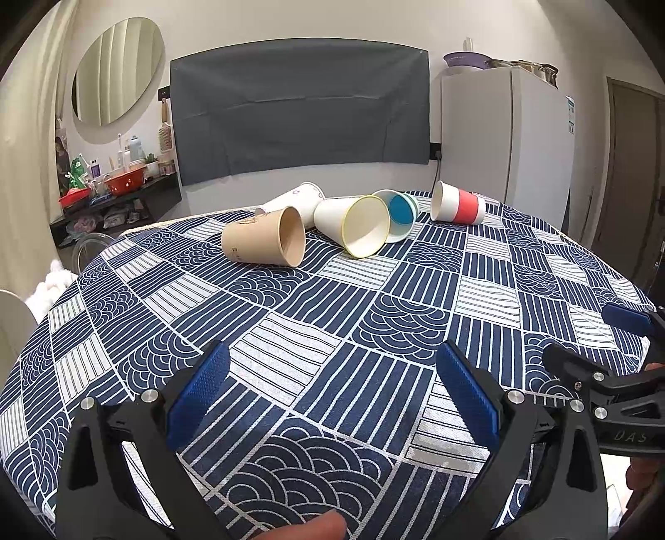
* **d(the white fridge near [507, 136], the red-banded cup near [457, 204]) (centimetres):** 62.7
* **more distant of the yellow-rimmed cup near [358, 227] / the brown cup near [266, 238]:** yellow-rimmed cup
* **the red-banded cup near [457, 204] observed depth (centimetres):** 38.3
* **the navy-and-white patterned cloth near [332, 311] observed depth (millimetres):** 228
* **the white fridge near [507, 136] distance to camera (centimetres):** 66.3
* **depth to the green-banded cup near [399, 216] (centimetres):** 33.7
